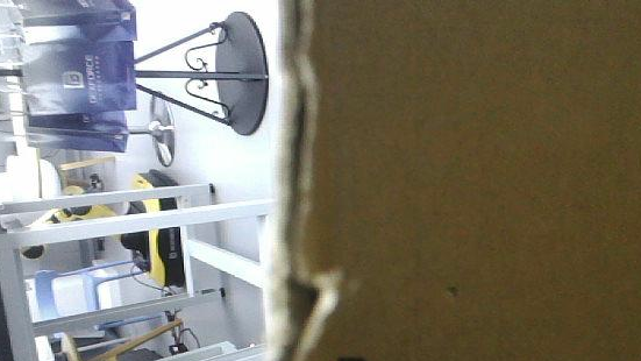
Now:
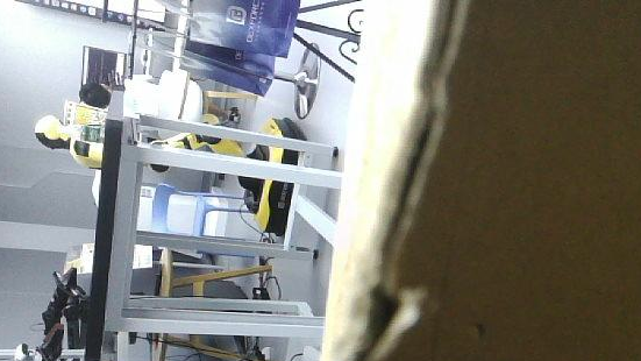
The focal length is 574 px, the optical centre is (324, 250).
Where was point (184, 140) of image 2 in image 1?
[52, 218]
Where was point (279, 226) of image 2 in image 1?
[178, 276]
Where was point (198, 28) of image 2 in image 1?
[37, 101]
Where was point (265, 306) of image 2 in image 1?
[187, 358]
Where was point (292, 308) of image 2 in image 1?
[215, 350]
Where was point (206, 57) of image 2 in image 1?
[53, 128]
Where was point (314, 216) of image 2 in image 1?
[210, 254]
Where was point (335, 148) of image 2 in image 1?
[210, 185]
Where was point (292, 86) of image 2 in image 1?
[149, 138]
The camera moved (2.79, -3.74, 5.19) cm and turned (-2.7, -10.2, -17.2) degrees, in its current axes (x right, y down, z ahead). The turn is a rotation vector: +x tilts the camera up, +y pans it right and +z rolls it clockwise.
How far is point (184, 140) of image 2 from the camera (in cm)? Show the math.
Same point in image 1: (52, 218)
Lens distortion: small
With the camera's turn undone = (52, 218) rotated by (2.7, 10.2, 17.2) degrees = (190, 134)
Shift in x = 190 - 184 = 6 px, too small to triangulate
Depth ~ 320.8 cm
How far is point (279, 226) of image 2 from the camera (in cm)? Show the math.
Same point in image 1: (178, 276)
Lens distortion: small
With the camera's turn undone = (178, 276) rotated by (2.7, 10.2, 17.2) degrees = (285, 221)
Shift in x = 285 - 279 = 6 px, too small to triangulate
Depth ~ 323.9 cm
